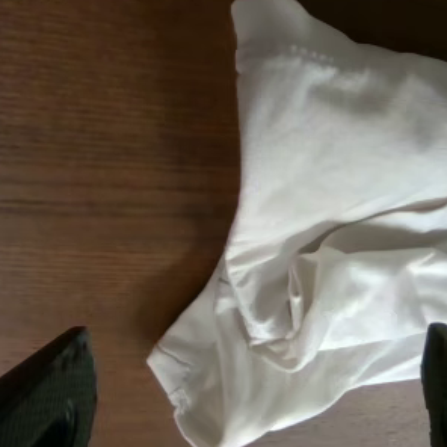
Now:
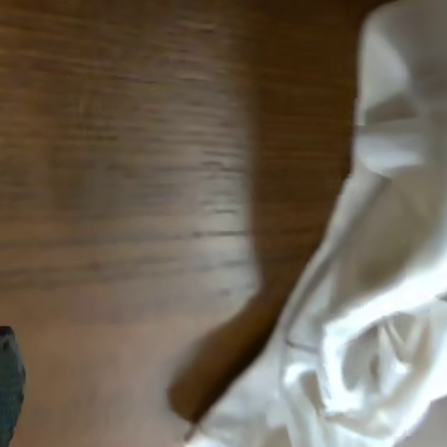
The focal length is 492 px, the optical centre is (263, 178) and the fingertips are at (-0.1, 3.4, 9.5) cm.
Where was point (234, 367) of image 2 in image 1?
[184, 300]
